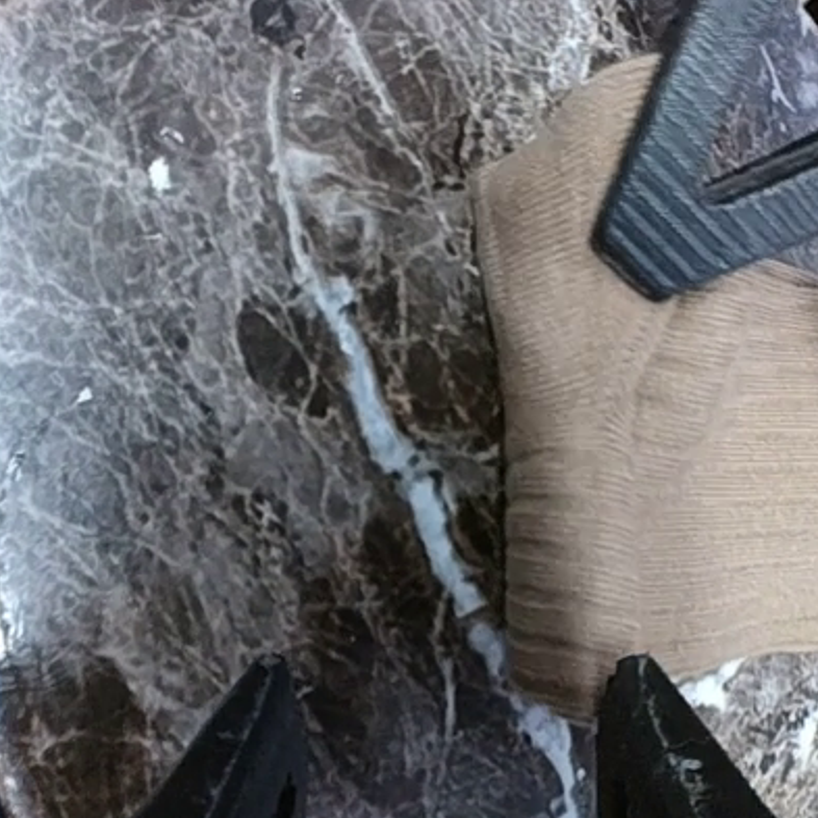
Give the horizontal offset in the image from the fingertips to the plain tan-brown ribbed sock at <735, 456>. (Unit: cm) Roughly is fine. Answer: Best guess: 6 centimetres to the right.
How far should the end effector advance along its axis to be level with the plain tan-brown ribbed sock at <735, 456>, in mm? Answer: 60 millimetres in the pointing direction.
